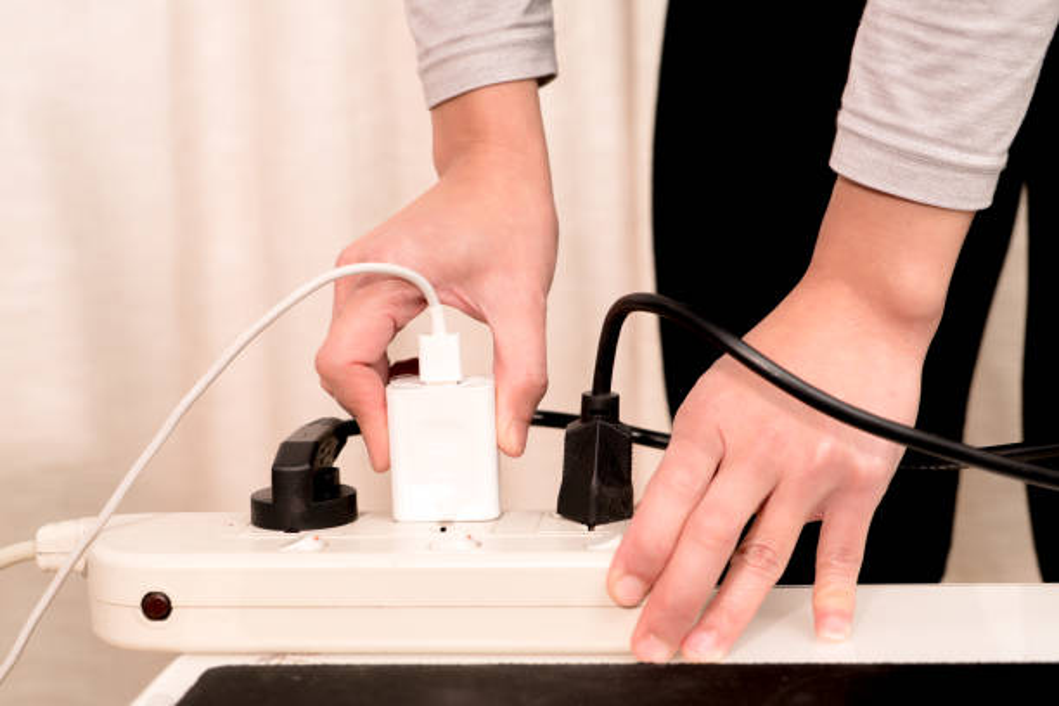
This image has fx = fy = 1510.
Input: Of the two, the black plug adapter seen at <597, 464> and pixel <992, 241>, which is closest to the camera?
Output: black plug adapter seen at <597, 464>
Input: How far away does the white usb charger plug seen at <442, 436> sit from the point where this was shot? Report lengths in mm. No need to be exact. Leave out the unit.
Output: 575
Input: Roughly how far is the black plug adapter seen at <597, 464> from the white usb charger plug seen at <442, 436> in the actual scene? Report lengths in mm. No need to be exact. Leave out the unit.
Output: 60
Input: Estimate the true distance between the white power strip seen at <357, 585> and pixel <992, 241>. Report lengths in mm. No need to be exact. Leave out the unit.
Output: 413
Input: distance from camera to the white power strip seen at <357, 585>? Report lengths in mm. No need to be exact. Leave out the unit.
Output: 534
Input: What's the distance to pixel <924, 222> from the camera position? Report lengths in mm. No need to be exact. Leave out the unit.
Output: 555
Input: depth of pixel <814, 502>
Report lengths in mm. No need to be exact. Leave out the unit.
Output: 551
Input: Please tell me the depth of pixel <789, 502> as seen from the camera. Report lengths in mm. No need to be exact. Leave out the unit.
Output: 548
